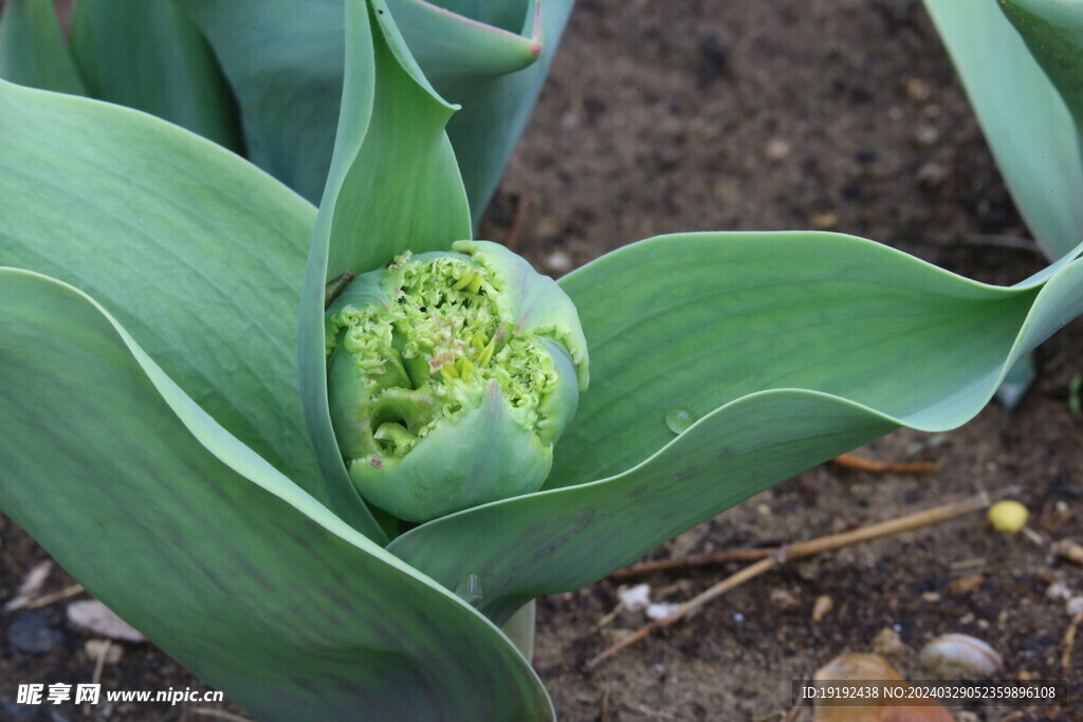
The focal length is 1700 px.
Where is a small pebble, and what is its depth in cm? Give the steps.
Position in the image: (959, 658)
Opposite edges: (918, 654), (1003, 663)
Size in the image = sqrt((1003 - 918)^2 + (663 - 654)^2) = 85 px
True size ≈ 1.5 cm
Depth = focal length * true size / size in the image = 1700 * 1.5 / 85 = 30.0 cm
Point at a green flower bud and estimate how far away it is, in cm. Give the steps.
Position in the image: (452, 378)
Opposite edges: (385, 508), (514, 256)
Size in the image = sqrt((514 - 385)^2 + (508 - 256)^2) = 283 px
True size ≈ 3.8 cm
Depth = focal length * true size / size in the image = 1700 * 3.8 / 283 = 22.8 cm
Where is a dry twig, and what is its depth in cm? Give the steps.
Position in the image: (801, 552)
Opposite edges: (586, 666), (983, 494)
Size in the image = sqrt((983 - 586)^2 + (666 - 494)^2) = 433 px
True size ≈ 8.2 cm
Depth = focal length * true size / size in the image = 1700 * 8.2 / 433 = 32.2 cm
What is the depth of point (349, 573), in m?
0.217
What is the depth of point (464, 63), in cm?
26.1
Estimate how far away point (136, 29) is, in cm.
29.9
